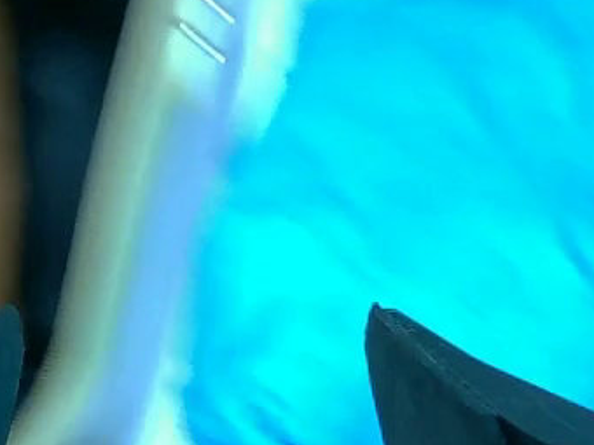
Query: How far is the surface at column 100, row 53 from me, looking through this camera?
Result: 325mm.
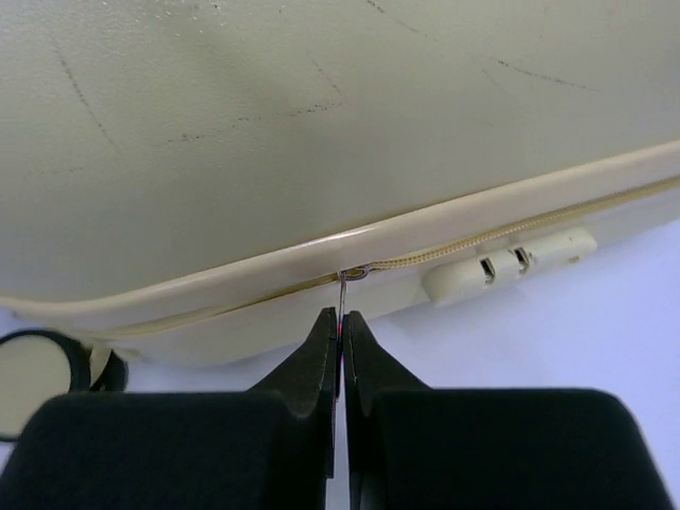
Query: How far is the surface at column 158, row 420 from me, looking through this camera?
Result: 32mm.
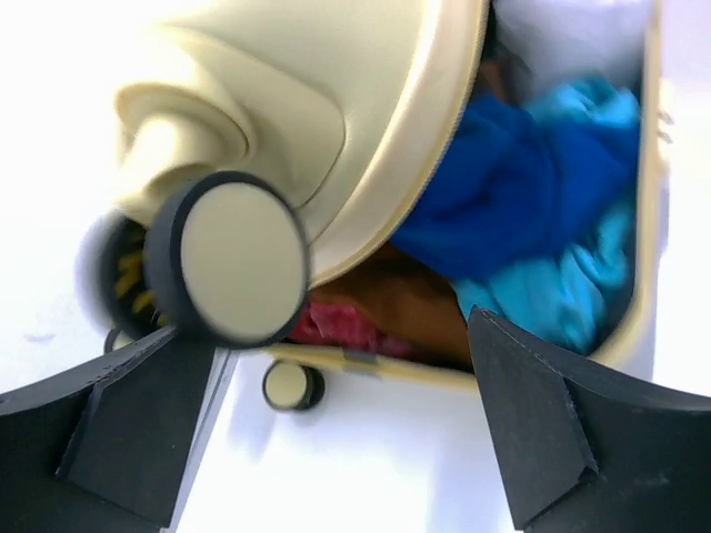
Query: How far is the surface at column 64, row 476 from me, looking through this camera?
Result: 75mm.
